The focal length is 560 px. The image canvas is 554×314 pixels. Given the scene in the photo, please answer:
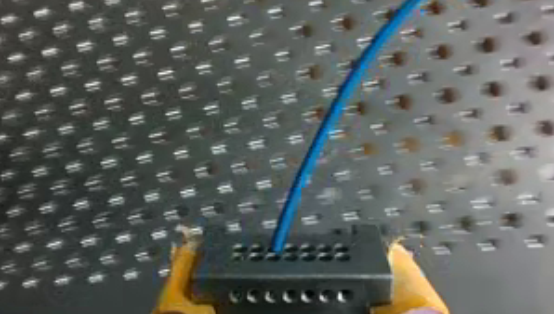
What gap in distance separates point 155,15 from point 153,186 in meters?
0.09

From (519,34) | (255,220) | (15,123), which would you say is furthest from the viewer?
(15,123)

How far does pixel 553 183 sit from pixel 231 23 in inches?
6.54

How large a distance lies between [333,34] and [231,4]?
0.169 ft

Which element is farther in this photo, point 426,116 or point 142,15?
point 142,15

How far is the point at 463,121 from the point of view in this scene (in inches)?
10.08

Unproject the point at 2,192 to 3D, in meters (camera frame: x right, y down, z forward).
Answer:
(-0.148, 0.019, 0.304)

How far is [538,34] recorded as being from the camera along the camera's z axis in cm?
24.8

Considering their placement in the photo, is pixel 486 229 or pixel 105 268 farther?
pixel 105 268

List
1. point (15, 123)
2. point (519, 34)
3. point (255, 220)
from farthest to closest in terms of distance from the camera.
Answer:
point (15, 123)
point (255, 220)
point (519, 34)

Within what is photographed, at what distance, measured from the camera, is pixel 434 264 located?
10.30 inches

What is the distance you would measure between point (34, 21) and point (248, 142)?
0.419 ft

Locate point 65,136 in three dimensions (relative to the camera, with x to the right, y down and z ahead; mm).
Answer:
(-110, -10, 294)

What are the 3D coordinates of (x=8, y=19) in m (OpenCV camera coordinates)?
(-0.139, -0.071, 0.296)

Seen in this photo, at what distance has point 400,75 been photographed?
0.26 meters

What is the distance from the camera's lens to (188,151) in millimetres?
285

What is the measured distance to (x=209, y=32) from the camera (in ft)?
0.91

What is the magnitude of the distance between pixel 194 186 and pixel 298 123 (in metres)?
0.06

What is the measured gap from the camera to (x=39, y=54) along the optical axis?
0.29m

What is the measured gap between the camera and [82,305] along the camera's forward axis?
29.9cm

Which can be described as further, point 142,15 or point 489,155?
point 142,15

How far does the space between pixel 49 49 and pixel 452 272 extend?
0.23 m

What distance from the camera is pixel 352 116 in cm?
26.6
